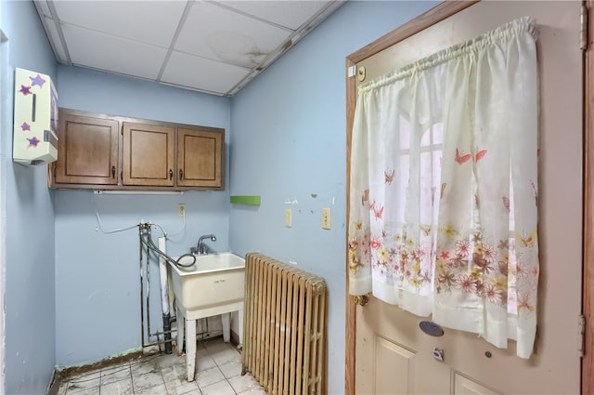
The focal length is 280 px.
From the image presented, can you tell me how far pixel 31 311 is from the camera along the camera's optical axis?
157cm

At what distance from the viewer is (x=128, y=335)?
2.51m

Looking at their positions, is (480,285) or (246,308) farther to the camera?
(246,308)

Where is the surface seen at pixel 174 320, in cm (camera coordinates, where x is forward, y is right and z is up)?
(265, -115, -115)

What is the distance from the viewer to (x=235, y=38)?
1.85 metres

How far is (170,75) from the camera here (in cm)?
240

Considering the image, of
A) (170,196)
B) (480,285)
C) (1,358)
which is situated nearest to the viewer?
(480,285)

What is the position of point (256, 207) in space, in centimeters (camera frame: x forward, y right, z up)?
(246, -35, -9)

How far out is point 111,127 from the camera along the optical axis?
220cm

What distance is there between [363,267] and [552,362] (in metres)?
0.69

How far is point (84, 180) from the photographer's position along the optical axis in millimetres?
2117

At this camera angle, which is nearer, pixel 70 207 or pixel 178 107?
pixel 70 207

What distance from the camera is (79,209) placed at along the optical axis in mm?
2322

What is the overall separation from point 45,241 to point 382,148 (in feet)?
7.48

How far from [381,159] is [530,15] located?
2.10 feet

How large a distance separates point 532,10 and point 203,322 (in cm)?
308

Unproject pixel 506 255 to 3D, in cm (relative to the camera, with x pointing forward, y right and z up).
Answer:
(86, 64, -18)

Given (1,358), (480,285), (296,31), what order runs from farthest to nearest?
(296,31) > (1,358) > (480,285)

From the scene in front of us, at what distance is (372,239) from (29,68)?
1.96 meters

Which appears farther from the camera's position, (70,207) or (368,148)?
(70,207)

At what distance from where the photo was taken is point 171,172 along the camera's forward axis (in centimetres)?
242

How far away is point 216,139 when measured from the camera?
8.64 feet

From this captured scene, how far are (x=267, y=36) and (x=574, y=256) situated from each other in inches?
73.4
